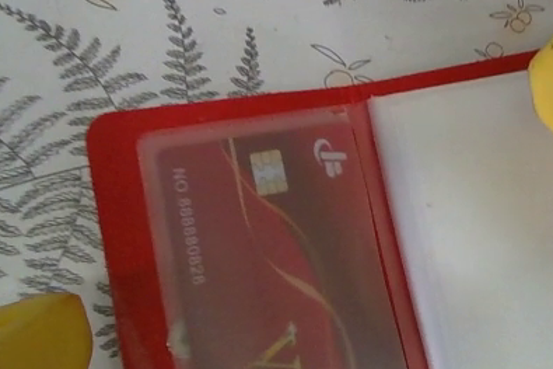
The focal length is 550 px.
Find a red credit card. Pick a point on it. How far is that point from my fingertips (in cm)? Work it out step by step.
Where the fingertips would meet: at (359, 316), depth ≈ 9.4 cm
Red credit card: at (254, 326), depth ≈ 13.6 cm
Ahead = object depth − fingertip depth = 13.6 − 9.4 = 4.2 cm
Right of the fingertips ≈ -2.6 cm
Down from the fingertips ≈ 1.8 cm
Straight-line distance = √(ahead² + right² + down²) = √(4.2² + (-2.6)² + 1.8²) = 5.3 cm
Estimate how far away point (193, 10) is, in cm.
16.0
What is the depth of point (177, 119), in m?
0.148
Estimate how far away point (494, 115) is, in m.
0.165
